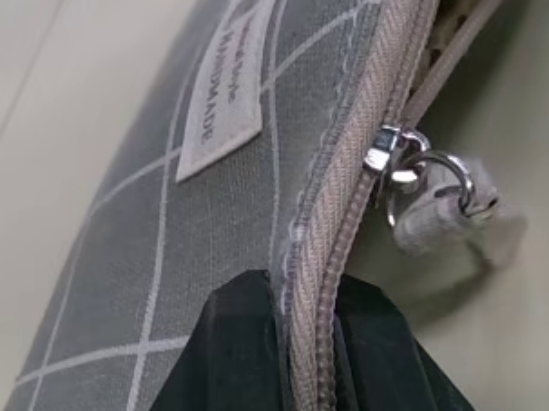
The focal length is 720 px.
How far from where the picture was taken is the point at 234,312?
0.076 metres

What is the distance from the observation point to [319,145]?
0.337 feet

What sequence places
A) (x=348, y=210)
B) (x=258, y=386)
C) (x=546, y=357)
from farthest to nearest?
(x=546, y=357)
(x=348, y=210)
(x=258, y=386)

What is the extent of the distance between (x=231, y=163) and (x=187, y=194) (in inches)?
0.49

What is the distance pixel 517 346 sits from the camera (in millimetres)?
123

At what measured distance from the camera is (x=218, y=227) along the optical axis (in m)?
0.125

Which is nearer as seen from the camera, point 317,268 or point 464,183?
point 317,268

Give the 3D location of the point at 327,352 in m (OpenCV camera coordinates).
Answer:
(0.005, 0.015, 0.074)

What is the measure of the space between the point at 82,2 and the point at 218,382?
0.340 m

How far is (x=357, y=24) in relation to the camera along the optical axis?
0.374 ft

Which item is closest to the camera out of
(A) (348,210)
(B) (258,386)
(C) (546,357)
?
(B) (258,386)

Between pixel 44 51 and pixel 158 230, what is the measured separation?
248 mm

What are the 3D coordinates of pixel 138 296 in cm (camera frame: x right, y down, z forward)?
(-2.6, 1.7, 13.5)

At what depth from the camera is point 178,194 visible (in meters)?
0.140

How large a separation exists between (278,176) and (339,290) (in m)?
0.037

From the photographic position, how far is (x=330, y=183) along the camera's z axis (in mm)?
88

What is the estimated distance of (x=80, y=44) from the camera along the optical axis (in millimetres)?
336

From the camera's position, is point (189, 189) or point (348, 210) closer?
point (348, 210)

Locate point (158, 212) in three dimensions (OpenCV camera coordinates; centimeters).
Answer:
(-2.3, 0.2, 14.3)

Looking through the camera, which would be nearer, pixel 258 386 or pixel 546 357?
pixel 258 386

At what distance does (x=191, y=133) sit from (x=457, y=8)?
0.195 feet

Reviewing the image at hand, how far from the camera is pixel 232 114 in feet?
0.454
